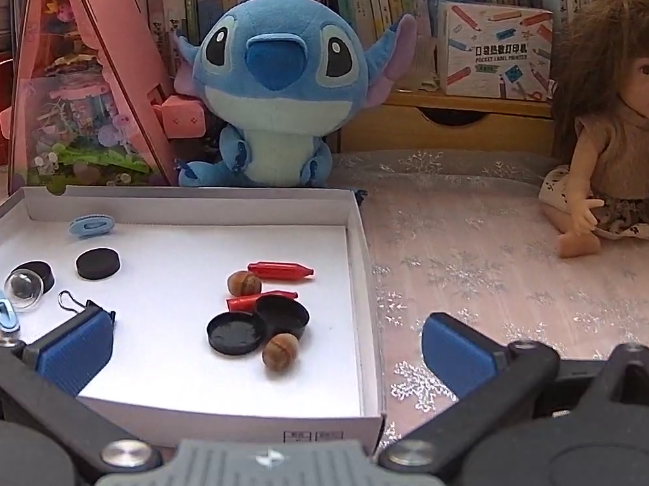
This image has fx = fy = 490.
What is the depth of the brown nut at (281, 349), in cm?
27.5
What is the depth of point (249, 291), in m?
0.315
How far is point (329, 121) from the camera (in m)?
0.402
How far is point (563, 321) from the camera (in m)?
0.283
